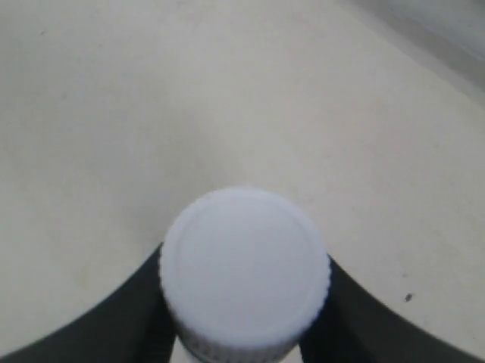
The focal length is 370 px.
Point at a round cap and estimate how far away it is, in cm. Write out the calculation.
Pixel: (244, 249)
Edges: (159, 275), (330, 275)
Apparent size = 330 - 159 = 171 px
Physical size ~ 3.3 cm
Depth = focal length * physical size / apparent size = 370 * 3.3 / 171 = 7.1 cm
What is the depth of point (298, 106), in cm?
19.2
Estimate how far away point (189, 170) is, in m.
0.18
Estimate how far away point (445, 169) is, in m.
0.17
